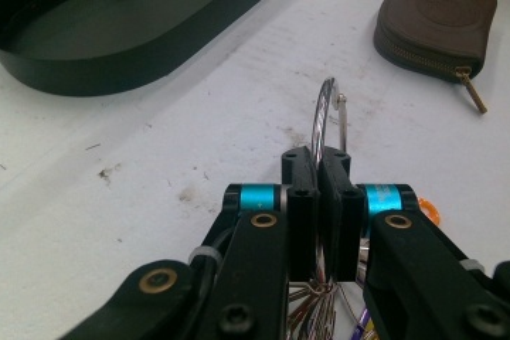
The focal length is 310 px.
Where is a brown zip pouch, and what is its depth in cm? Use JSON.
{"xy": [431, 34], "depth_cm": 22.4}
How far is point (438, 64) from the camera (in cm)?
22.6
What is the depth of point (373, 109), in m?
0.217
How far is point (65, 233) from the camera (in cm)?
15.9
